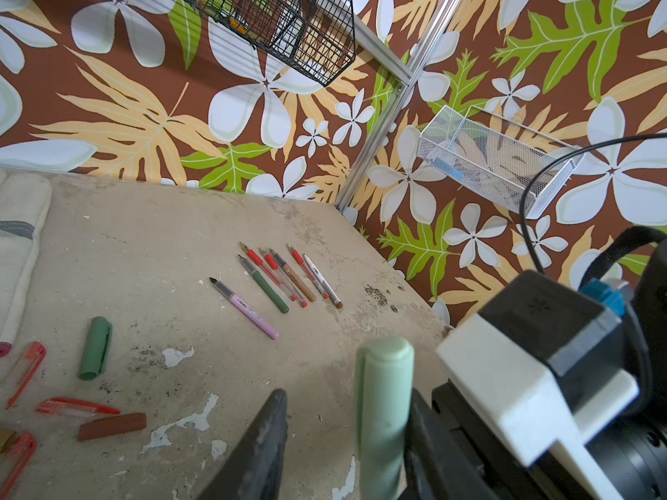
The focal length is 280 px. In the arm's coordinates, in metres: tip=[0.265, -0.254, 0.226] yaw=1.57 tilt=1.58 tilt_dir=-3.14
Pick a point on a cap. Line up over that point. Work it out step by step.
Cap: at (383, 381)
Going straight down, the gripper lands at: (344, 405)
Error right in the picture ≈ -0.002 m
Error up in the picture ≈ -0.011 m, after correcting for the viewing angle (in raw pixels, the point is above the landing spot)
Picture right, in the arm's axes = (cos(yaw), sin(yaw)) = (cos(1.57), sin(1.57)) = (0.001, 1.000)
Picture up, in the arm's axes = (-sin(yaw), cos(yaw)) = (-1.000, 0.001)
Move = error right × picture right + error up × picture up = -0.002 × (0.001, 1.000) + (-0.011) × (-1.000, 0.001) = (0.011, -0.002) m
New position = tip + move = (0.265, -0.254) + (0.011, -0.002) = (0.276, -0.256) m
Length of the move = √(0.011² + (-0.002)²) = 0.011 m
Lined up before the move (within 0.02 m)? 0.011 < 0.02, so yes
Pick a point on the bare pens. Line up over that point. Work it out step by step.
Bare pens: at (281, 275)
Going straight down, the gripper lands at: (344, 405)
Error right in the picture ≈ -0.014 m
Error up in the picture ≈ 0.342 m
Picture right, in the arm's axes = (cos(yaw), sin(yaw)) = (cos(1.57), sin(1.57)) = (0.001, 1.000)
Picture up, in the arm's axes = (-sin(yaw), cos(yaw)) = (-1.000, 0.001)
Move = error right × picture right + error up × picture up = -0.014 × (0.001, 1.000) + 0.342 × (-1.000, 0.001) = (-0.342, -0.014) m
New position = tip + move = (0.265, -0.254) + (-0.342, -0.014) = (-0.077, -0.268) m
Length of the move = √((-0.342)² + (-0.014)²) = 0.342 m
Lined up before the move (within 0.02 m)? 0.342 ≥ 0.02, so no
